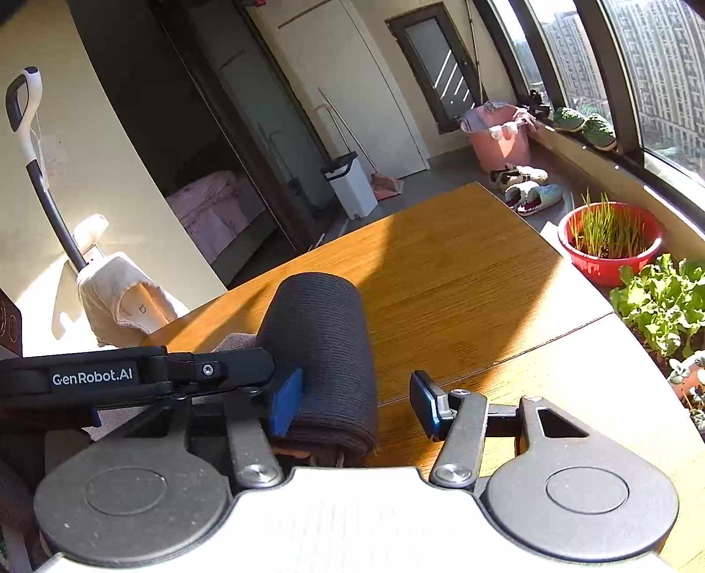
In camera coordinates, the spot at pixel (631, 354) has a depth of twelve centimetres.
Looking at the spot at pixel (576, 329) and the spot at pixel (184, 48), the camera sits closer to the spot at pixel (576, 329).
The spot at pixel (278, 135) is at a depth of one hundred ninety-four centimetres.
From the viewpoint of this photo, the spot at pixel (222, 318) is thirty-eight centimetres away.
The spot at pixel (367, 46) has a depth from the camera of one hundred seventy-four centimetres.
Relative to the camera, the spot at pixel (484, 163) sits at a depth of one hundred sixty-seven centimetres.
